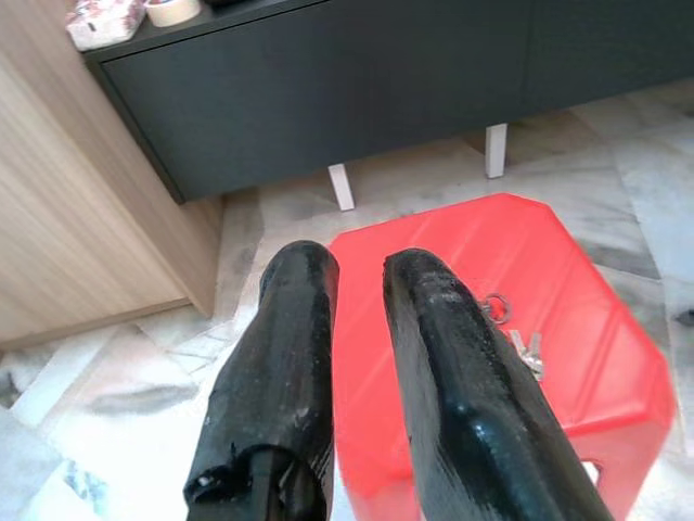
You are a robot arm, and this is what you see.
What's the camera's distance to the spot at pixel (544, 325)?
37.1cm
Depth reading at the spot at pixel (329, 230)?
117.0cm
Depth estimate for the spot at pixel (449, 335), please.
6.4cm
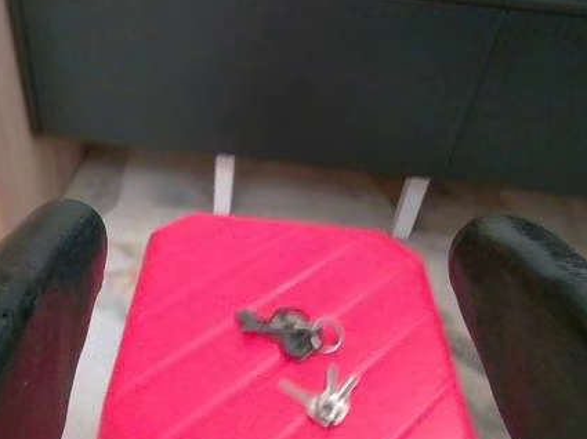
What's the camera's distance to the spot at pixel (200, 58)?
93.6cm
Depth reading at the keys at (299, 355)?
43.7cm
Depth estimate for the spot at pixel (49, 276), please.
7.3cm
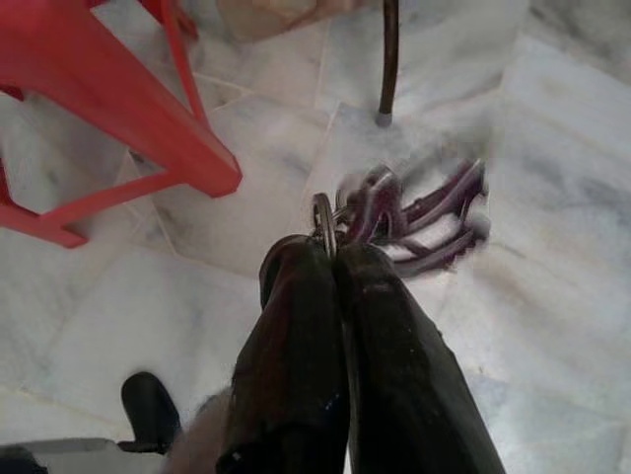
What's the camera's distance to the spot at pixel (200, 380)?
64.7cm
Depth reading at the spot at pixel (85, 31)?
33.6cm
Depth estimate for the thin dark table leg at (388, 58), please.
56.8cm
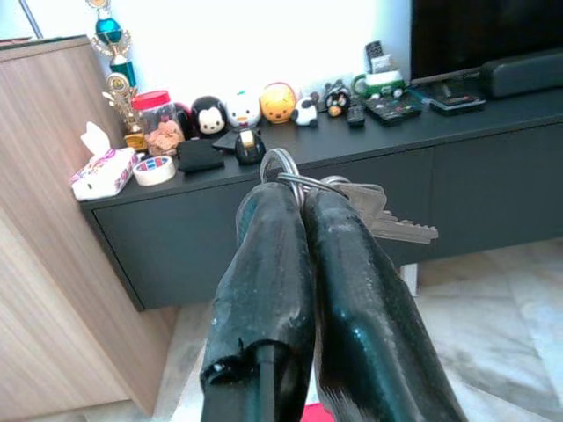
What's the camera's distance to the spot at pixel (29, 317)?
73.0cm
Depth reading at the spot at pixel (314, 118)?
96.1cm
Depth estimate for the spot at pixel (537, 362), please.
87.2cm
